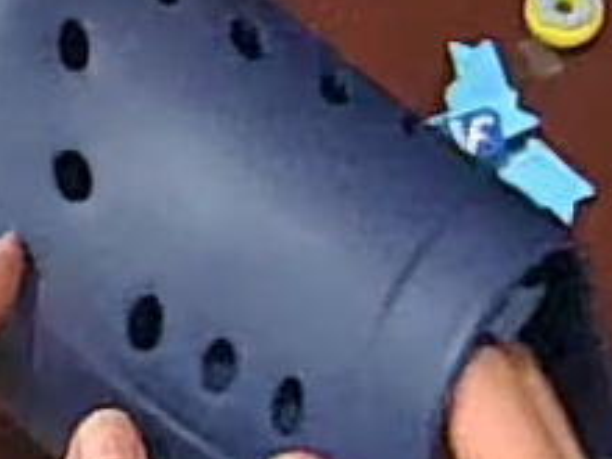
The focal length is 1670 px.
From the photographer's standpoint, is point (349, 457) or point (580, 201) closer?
point (349, 457)

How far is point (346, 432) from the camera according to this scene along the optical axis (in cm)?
38.1

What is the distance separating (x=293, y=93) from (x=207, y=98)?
21 mm

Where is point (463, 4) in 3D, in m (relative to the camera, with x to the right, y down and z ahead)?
(0.050, -0.071, 0.526)

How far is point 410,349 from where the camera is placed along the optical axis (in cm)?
37.3

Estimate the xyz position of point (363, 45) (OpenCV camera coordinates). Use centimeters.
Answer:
(1.8, -5.7, 52.0)

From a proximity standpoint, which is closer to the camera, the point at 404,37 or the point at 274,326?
the point at 274,326

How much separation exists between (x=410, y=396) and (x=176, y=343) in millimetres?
57

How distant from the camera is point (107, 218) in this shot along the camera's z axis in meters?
0.393

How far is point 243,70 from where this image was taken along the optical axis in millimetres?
403

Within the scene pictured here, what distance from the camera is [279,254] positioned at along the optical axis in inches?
15.17

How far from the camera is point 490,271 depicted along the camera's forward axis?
0.377 m

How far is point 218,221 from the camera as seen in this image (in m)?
0.390

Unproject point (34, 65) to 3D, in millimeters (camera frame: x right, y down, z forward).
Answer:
(-64, -39, 398)

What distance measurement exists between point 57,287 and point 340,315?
0.223 ft

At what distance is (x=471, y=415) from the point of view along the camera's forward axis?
36.9 centimetres

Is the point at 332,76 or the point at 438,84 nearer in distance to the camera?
the point at 332,76

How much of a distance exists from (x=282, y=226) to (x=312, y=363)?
32 mm

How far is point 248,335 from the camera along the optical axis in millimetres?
387

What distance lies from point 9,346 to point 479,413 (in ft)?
0.377

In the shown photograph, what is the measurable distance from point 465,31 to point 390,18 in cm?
2.4
